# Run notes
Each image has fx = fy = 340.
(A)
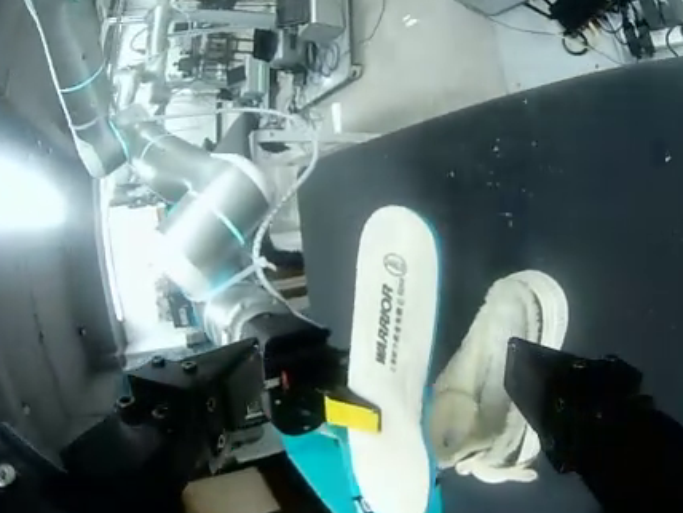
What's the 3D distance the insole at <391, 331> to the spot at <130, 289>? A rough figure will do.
The estimated distance from the spot at <130, 289> to the insole at <391, 331> is 644 cm.
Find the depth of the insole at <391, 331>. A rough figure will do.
In this image, the depth of the insole at <391, 331> is roughly 19 cm.
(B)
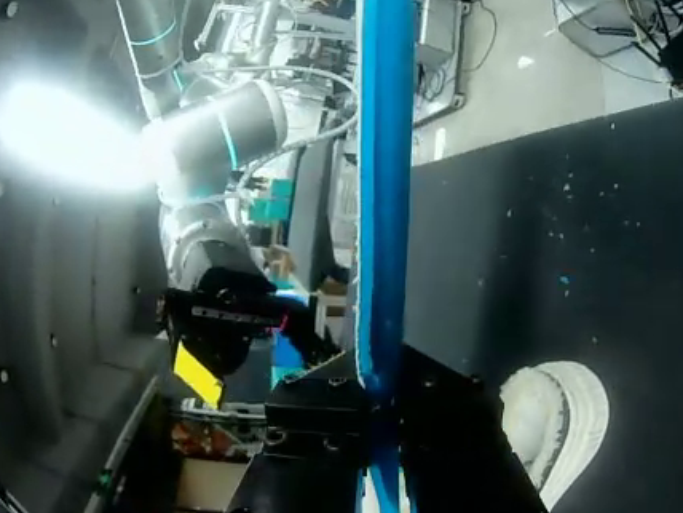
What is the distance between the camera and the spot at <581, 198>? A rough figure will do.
The depth of the spot at <581, 198> is 19 cm.
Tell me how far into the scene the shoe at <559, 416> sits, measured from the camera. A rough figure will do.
From the viewpoint of this photo, the shoe at <559, 416> is 15 cm away.
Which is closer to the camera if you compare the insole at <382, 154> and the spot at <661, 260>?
In this photo, of the insole at <382, 154> and the spot at <661, 260>, the one closer to the camera is the insole at <382, 154>.
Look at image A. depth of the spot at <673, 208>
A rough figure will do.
Judging by eye, the spot at <673, 208> is 16 cm from the camera.
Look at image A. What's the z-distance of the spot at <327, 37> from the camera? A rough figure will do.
The camera sees the spot at <327, 37> at a depth of 170 cm.
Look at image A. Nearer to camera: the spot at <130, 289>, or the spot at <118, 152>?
Out of the spot at <130, 289> and the spot at <118, 152>, closest to the camera is the spot at <118, 152>.
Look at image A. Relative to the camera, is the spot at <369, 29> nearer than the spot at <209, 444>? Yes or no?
no
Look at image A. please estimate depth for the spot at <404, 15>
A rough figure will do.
Seen from the camera, the spot at <404, 15> lies at a depth of 131 cm.
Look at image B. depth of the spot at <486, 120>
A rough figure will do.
The scene depth at the spot at <486, 120> is 140 cm.
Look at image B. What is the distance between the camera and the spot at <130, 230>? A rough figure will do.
The depth of the spot at <130, 230> is 458 cm.
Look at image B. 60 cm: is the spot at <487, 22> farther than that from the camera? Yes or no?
yes
